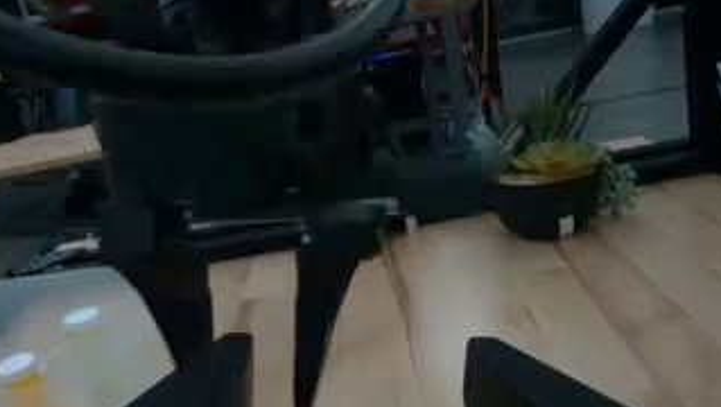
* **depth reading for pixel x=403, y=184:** 249 mm
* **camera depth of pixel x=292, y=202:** 265 mm
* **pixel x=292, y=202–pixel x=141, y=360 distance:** 289 mm
